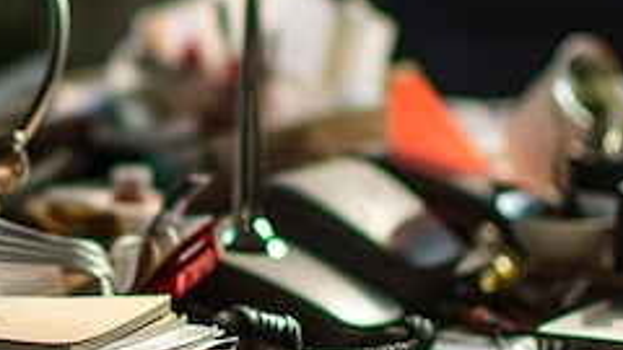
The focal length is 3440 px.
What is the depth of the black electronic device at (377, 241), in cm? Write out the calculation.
Edges: (269, 179), (454, 285)
Physical span ~ 15.0 cm
Span in the image = sqrt((454 - 269)**2 + (285 - 179)**2) = 213 px
Depth = focal length * physical span / span in the image = 3440 * 15.0 / 213 = 242.3 cm
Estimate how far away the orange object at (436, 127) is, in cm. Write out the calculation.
Edges: (400, 63), (485, 176)
Physical span ~ 11.9 cm
Span in the image = sqrt((485 - 400)**2 + (176 - 63)**2) = 141 px
Depth = focal length * physical span / span in the image = 3440 * 11.9 / 141 = 290.3 cm
